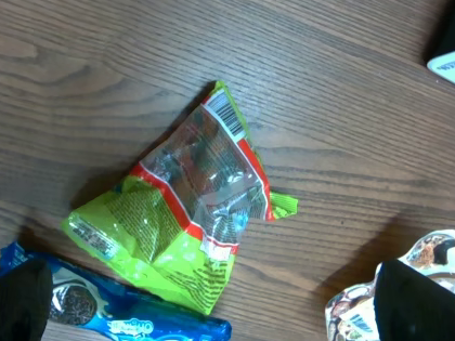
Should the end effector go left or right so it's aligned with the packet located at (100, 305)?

Looks like left.

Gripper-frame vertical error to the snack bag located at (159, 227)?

Move 9.4cm down.

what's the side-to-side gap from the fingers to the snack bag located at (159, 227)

Should be 3.6cm left.

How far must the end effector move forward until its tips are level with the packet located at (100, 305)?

The packet located at (100, 305): 11.5cm.

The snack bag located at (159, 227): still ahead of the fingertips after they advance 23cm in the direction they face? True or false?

False

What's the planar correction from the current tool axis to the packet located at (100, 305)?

Move 8.1cm left and 14.6cm down.

